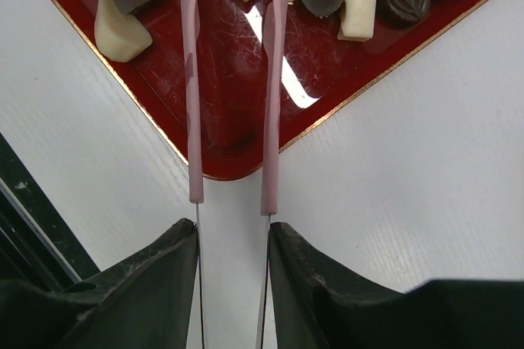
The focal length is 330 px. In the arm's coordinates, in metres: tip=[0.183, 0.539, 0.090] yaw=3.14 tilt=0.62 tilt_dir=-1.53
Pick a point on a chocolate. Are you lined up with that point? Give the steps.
Chocolate: at (407, 17)
Spot straight below the gripper: (237, 184)
Gap right in the picture ≈ 0.090 m
Gap up in the picture ≈ 0.098 m
Picture right, in the arm's axes = (cos(yaw), sin(yaw)) = (cos(3.14), sin(3.14)) = (-1.000, 0.002)
Picture up, in the arm's axes = (-sin(yaw), cos(yaw)) = (-0.002, -1.000)
Move = gap right × picture right + gap up × picture up = 0.090 × (-1.000, 0.002) + 0.098 × (-0.002, -1.000) = (-0.090, -0.098) m
Target = tip + move = (0.183, 0.539) + (-0.090, -0.098) = (0.093, 0.441) m
Distance to move = √((-0.090)² + (-0.098)²) = 0.133 m
Lined up (within 0.02 m)? 0.133 ≥ 0.02, so no
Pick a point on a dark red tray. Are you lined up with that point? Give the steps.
Dark red tray: at (332, 67)
Spot straight below the gripper: (237, 184)
Gap right in the picture ≈ 0.055 m
Gap up in the picture ≈ 0.073 m
Picture right, in the arm's axes = (cos(yaw), sin(yaw)) = (cos(3.14), sin(3.14)) = (-1.000, 0.002)
Picture up, in the arm's axes = (-sin(yaw), cos(yaw)) = (-0.002, -1.000)
Move = gap right × picture right + gap up × picture up = 0.055 × (-1.000, 0.002) + 0.073 × (-0.002, -1.000) = (-0.055, -0.073) m
Target = tip + move = (0.183, 0.539) + (-0.055, -0.073) = (0.128, 0.466) m
Distance to move = √((-0.055)² + (-0.073)²) = 0.091 m
Lined up (within 0.02 m)? 0.091 ≥ 0.02, so no
